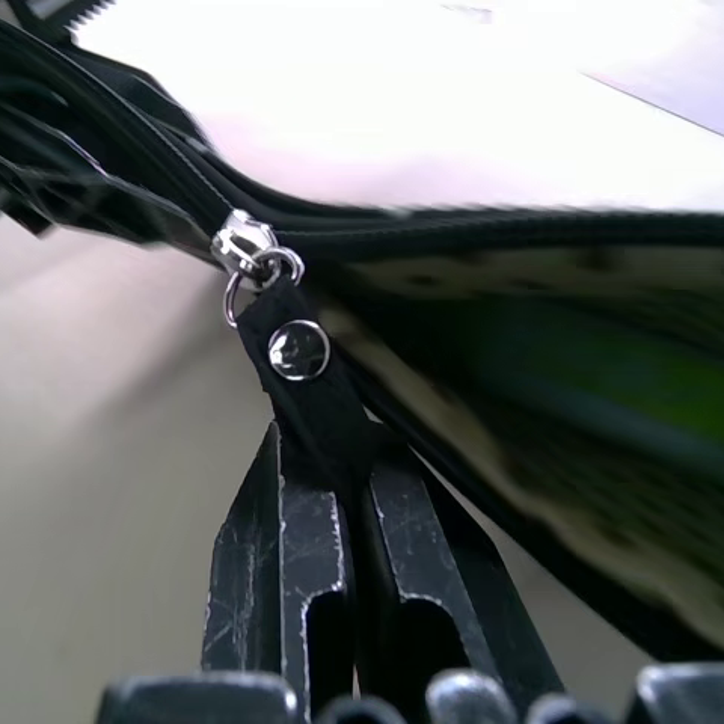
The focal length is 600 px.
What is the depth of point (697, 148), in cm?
21.2
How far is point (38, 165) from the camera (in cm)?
11.5
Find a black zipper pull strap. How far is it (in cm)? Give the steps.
Position in the image: (309, 379)
Edges: (265, 292), (355, 492)
Apparent size = sqrt((355 - 265)^2 + (492 - 292)^2) = 219 px
True size ≈ 3.0 cm
Depth = focal length * true size / apparent size = 600 * 3.0 / 219 = 8.2 cm
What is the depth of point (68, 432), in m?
0.189
